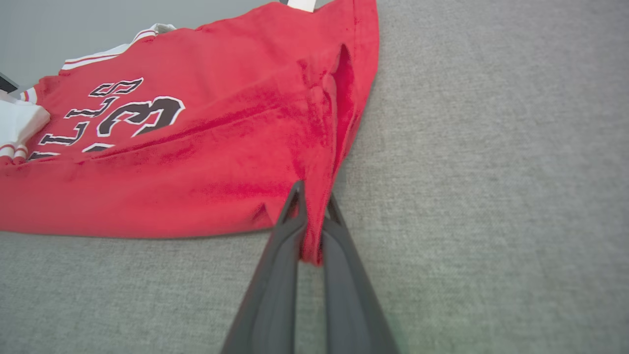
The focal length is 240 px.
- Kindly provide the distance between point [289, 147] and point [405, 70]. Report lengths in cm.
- Looks like 9.0 cm.
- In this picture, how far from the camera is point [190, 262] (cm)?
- I'd estimate 11.2 cm.
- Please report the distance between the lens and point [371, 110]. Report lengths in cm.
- The camera is 13.5 cm from point [371, 110].
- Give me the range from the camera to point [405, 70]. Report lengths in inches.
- Maybe 5.8 in.
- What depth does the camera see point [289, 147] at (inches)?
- Depth: 4.9 in.
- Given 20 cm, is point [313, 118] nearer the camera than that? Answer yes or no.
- yes
